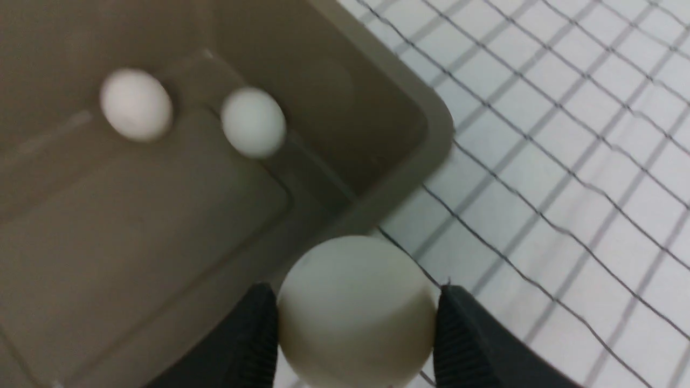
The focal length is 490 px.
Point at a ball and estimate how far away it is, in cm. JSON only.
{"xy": [252, 117], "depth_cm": 31.3}
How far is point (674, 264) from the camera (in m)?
0.341
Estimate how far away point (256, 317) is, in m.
0.097
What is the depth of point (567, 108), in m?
0.398
